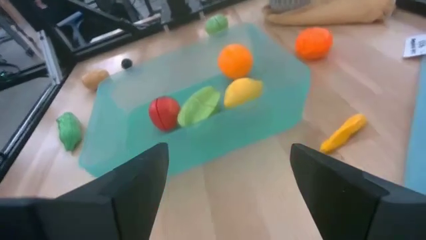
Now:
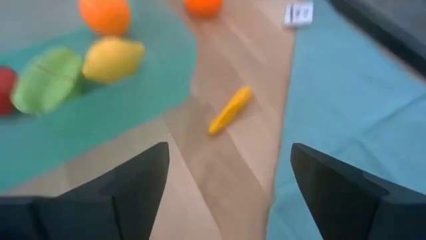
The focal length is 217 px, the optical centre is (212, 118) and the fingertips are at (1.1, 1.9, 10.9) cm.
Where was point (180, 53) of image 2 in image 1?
[293, 85]
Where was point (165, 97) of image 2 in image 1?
[281, 118]
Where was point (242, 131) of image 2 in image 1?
[356, 152]
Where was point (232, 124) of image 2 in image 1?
[344, 146]
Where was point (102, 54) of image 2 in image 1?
[234, 87]
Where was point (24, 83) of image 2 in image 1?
[185, 107]
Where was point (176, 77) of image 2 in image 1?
[291, 100]
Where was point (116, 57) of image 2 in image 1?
[243, 89]
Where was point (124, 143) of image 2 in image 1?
[247, 154]
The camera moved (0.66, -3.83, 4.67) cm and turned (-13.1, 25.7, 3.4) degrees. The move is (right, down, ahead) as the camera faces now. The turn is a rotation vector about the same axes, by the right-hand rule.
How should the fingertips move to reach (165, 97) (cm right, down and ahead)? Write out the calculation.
In image 1: (281, 118)
Lens distortion: small
Without the rotation = (281, 118) rotated by (13.1, -25.7, -3.4) degrees = (180, 66)
Disparity in y = 66 - 97 = -31 px
Pixels from centre = 66 - 118 = -52 px
Depth = (focal length * move down - pixels from centre * move ahead) / disparity = (217 * (-3.83) - (-52) * 4.67) / (-31) = (-831.11 - (-242.84)) / (-31) = -588.27 / (-31) = 19.0 cm
Right of the camera = (x - centre x) * depth / focal length = (165 - 212) * 19.0 / 217 = -4.1 cm
Down from the camera = (y - centre y) * depth / focal length = (97 - 118) * 19.0 / 217 = -1.8 cm
From the fingertips = (right, down, depth) - fingertips = (-4.1, -1.8, 19.0) - (1.1, 1.9, 10.9) = (-5.2, -3.7, 8.1) cm
Is that point where the fingertips would close? no
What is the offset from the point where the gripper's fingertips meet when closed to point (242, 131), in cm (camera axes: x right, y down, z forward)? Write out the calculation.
In image 1: (356, 152)
Lens distortion: small
Without the rotation = (356, 152) rotated by (13.1, -25.7, -3.4) degrees = (241, 95)
Disparity in y = 95 - 131 = -36 px
Pixels from centre = 95 - 118 = -23 px
Depth = (focal length * move down - pixels from centre * move ahead) / disparity = (217 * (-3.83) - (-23) * 4.67) / (-36) = (-831.11 - (-107.41)) / (-36) = -723.7 / (-36) = 20.1 cm
Right of the camera = (x - centre x) * depth / focal length = (242 - 212) * 20.1 / 217 = 2.8 cm
Down from the camera = (y - centre y) * depth / focal length = (131 - 118) * 20.1 / 217 = 1.2 cm
From the fingertips = (right, down, depth) - fingertips = (2.8, 1.2, 20.1) - (1.1, 1.9, 10.9) = (1.7, -0.7, 9.2) cm
Is that point where the fingertips would close? no
